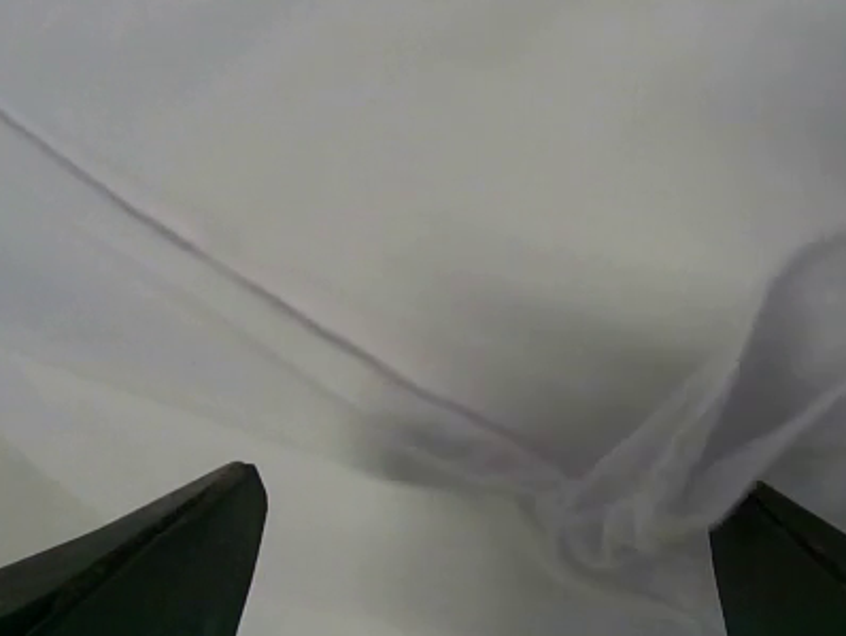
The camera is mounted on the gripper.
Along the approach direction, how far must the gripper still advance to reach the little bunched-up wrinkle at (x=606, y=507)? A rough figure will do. Roughly 1 centimetre
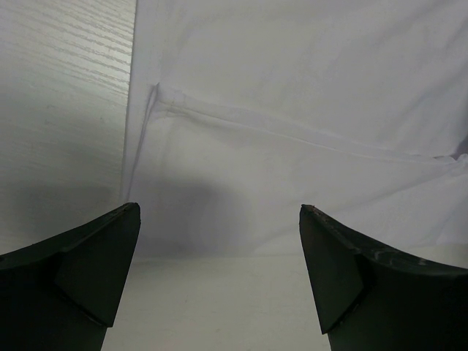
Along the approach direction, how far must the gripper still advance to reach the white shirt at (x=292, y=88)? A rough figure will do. Roughly 12 centimetres
